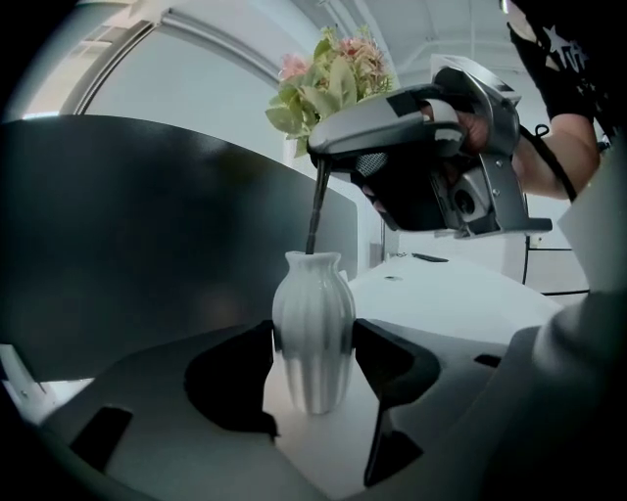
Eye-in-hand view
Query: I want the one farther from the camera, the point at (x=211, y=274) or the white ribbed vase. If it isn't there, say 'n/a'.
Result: The point at (x=211, y=274)
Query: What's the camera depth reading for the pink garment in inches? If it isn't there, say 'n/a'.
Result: n/a
